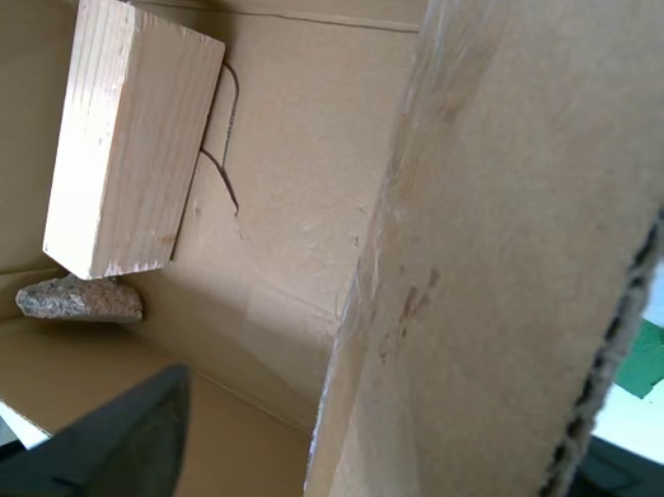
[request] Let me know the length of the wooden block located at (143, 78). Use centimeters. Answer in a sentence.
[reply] The span of the wooden block located at (143, 78) along its longest direction is 11.8 cm.
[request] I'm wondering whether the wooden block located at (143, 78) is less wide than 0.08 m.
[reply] Yes
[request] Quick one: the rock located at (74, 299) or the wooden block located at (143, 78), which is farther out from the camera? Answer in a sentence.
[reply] Between the wooden block located at (143, 78) and the rock located at (74, 299), the greater distance from the camera belongs to the rock.
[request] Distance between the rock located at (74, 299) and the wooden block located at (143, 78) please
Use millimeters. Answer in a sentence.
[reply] Going straight from the rock located at (74, 299) to the wooden block located at (143, 78) covers 126 mm.
